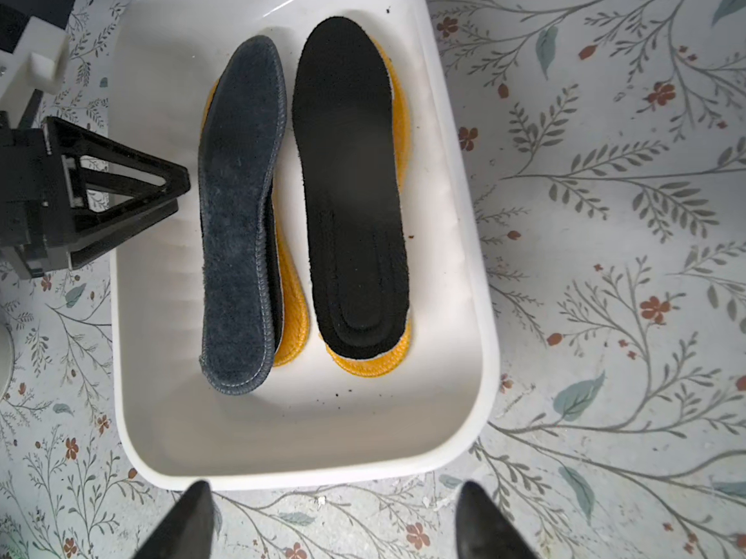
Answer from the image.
Distance from the claw tips to the black insole at (342, 91) is estimated at 26.9 centimetres.
